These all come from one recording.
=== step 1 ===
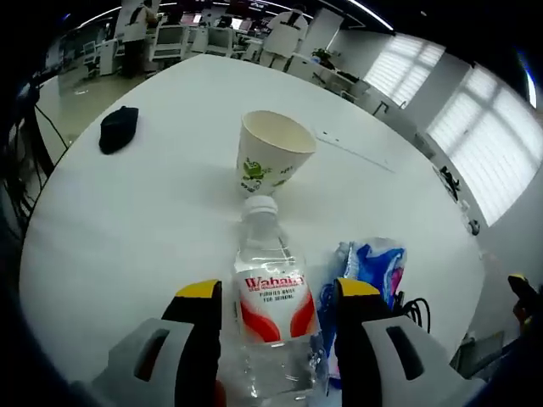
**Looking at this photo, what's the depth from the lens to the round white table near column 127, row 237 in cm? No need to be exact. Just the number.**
12

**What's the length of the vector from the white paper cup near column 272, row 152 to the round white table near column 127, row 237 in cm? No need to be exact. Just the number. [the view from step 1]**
16

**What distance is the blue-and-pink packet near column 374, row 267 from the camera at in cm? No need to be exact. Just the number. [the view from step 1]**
15

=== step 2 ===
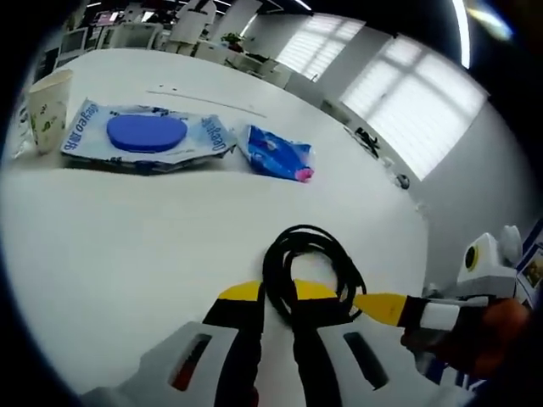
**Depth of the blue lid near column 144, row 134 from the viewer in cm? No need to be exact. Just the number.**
15

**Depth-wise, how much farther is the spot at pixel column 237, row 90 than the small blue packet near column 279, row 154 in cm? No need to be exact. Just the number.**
19

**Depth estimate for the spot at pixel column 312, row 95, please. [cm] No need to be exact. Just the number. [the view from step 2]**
154

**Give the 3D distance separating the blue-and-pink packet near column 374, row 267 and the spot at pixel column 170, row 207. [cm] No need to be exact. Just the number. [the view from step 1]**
21

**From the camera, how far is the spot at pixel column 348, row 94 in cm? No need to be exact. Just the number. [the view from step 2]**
232

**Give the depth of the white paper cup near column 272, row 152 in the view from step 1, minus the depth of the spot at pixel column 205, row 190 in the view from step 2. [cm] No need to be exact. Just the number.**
-3

